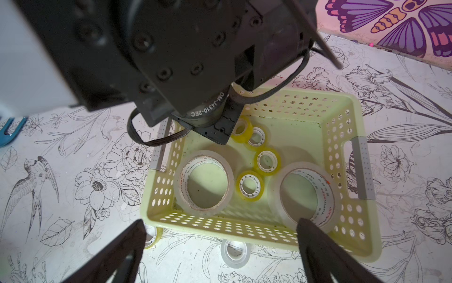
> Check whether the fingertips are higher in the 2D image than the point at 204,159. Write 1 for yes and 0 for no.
0
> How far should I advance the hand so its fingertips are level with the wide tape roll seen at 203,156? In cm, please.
16.4
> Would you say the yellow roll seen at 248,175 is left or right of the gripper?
right
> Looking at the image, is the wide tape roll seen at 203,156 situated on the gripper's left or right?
left
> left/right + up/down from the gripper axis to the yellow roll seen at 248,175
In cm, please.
4.6 right and 9.2 down
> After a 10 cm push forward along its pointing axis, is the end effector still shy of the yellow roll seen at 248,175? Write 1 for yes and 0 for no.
1
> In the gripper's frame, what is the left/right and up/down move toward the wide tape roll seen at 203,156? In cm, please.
3.3 left and 5.6 down
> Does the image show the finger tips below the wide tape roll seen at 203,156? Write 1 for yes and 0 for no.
1
